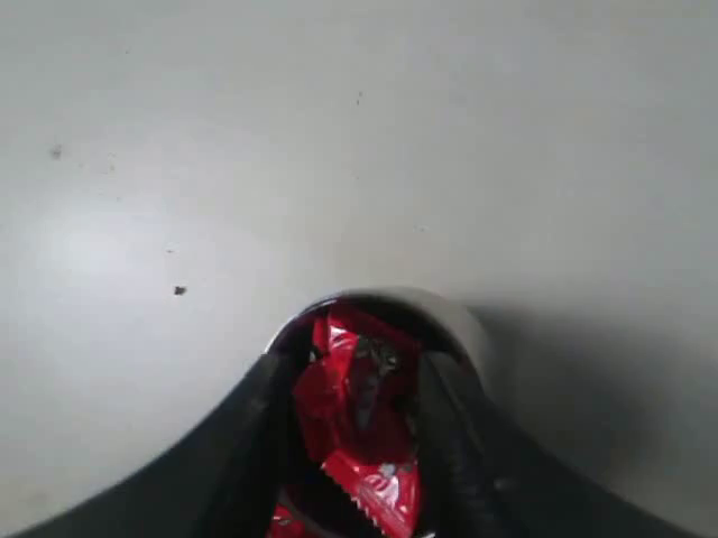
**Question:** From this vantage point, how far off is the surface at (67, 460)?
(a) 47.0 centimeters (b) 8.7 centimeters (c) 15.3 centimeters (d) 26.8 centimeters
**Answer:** d

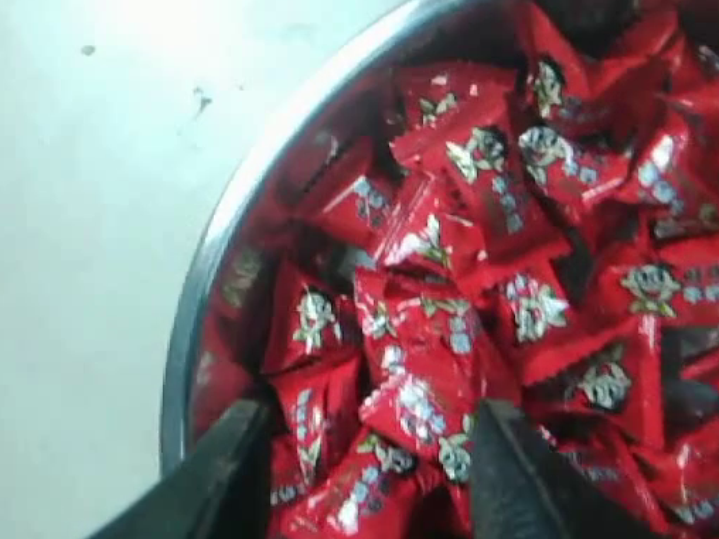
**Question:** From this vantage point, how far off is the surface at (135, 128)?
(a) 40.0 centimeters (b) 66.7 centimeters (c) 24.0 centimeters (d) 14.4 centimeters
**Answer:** c

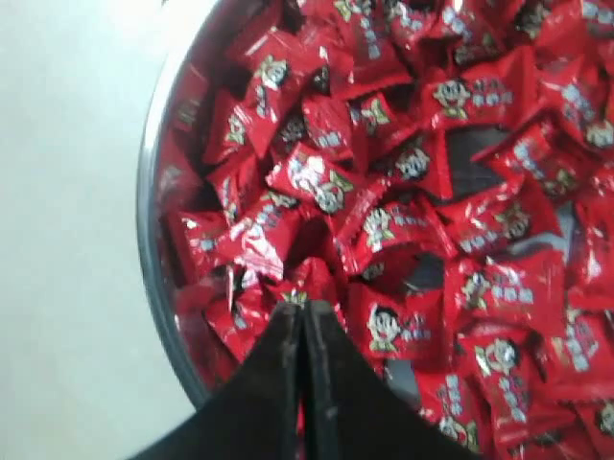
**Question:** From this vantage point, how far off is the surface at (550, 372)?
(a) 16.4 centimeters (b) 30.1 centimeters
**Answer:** a

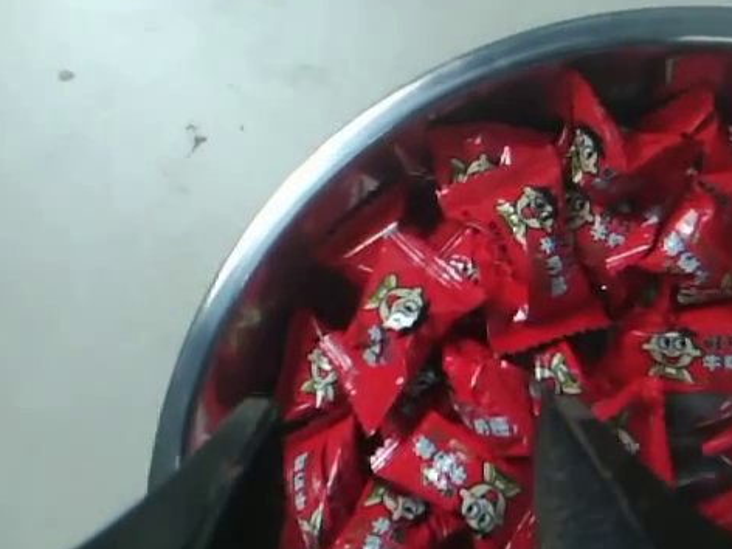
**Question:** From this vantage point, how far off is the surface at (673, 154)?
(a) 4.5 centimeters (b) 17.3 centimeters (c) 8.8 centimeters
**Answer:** b

